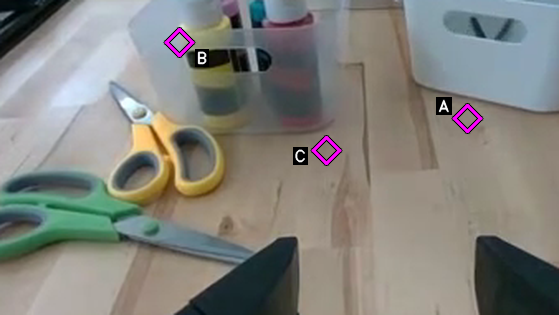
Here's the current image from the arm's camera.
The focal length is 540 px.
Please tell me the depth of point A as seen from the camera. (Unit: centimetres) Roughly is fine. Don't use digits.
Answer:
thirty-seven centimetres
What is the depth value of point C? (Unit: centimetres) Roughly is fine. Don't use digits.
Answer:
thirty-six centimetres
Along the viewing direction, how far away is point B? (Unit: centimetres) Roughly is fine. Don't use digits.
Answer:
thirty-seven centimetres
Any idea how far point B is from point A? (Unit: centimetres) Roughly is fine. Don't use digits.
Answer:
twenty-one centimetres
